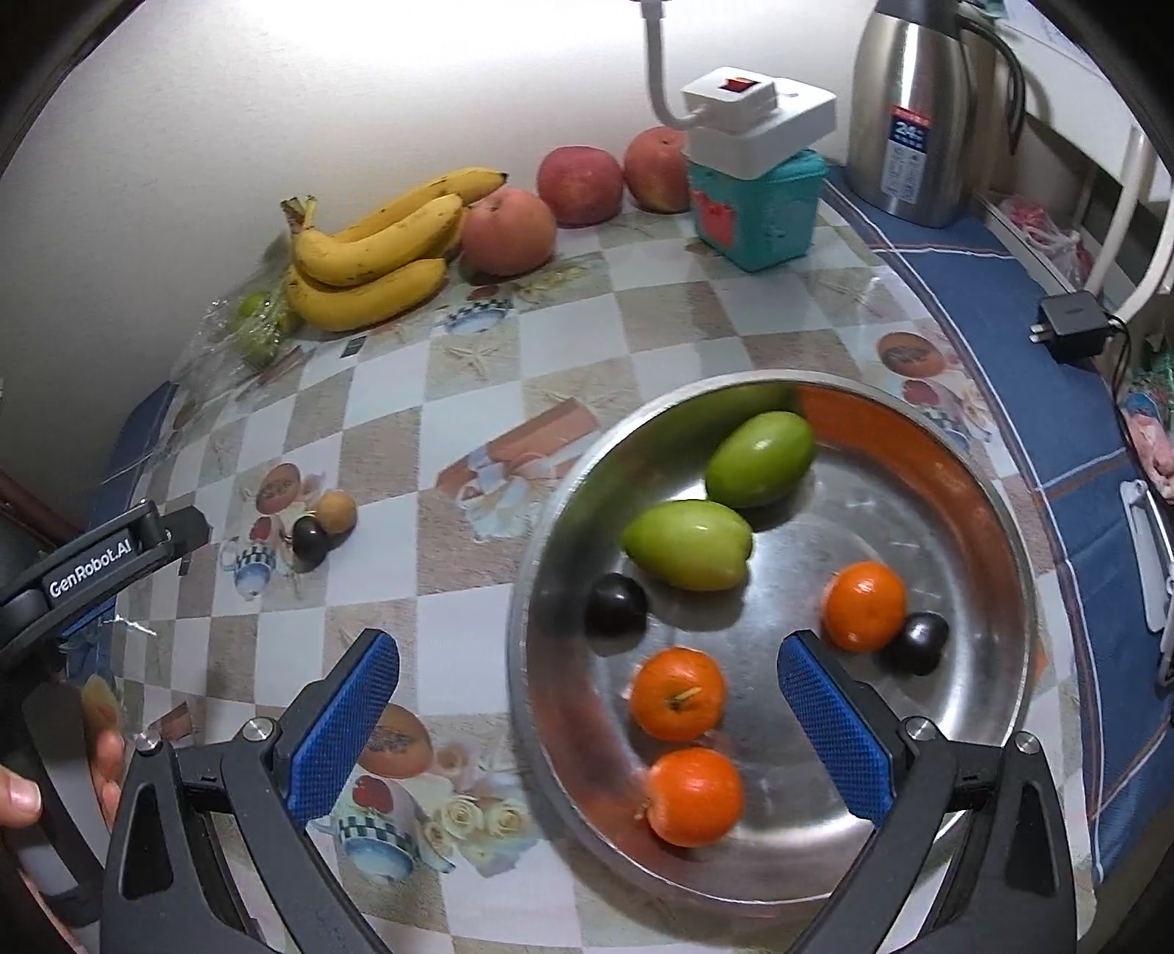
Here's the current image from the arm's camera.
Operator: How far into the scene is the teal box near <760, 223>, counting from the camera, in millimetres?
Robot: The teal box near <760, 223> sits about 233 mm away.
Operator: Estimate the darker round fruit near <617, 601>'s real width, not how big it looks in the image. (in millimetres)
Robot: I'd put it at 26 mm.
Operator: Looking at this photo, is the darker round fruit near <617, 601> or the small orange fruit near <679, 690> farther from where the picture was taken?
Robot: That's the darker round fruit.
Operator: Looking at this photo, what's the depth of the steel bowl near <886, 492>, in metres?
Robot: I'd estimate 0.19 m.
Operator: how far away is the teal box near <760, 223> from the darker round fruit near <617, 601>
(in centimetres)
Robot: The distance is about 25 cm.
